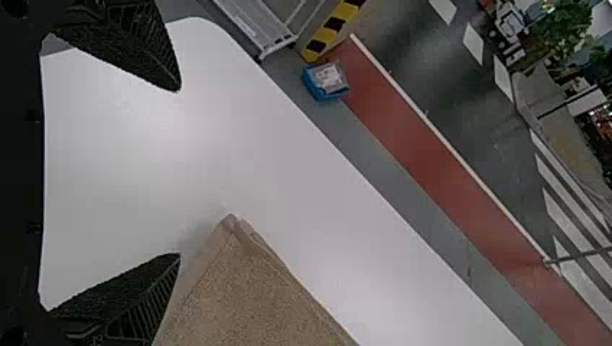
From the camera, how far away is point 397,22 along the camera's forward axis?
3.794 m

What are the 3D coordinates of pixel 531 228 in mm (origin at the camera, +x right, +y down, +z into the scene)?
(2350, 593, 3224)

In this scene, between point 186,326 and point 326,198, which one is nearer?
point 186,326

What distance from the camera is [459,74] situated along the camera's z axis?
4433 millimetres

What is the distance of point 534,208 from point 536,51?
5.360 meters

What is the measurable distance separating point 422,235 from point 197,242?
1875 millimetres

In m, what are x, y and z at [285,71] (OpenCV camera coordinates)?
(-0.127, -0.607, 1.886)

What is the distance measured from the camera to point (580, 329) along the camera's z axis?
2733mm

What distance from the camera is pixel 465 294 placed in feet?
1.563

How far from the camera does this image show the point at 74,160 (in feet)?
0.820

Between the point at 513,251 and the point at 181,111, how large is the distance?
10.171 ft

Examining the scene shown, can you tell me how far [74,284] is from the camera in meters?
0.216

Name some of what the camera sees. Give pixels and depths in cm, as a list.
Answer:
- towel [246, 287]: 28.6 cm

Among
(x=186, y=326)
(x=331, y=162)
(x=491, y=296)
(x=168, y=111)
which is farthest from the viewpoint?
(x=491, y=296)

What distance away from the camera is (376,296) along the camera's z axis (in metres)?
0.373

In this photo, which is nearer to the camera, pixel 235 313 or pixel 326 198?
pixel 235 313

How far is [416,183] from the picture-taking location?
86.44 inches

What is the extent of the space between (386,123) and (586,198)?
5575 millimetres
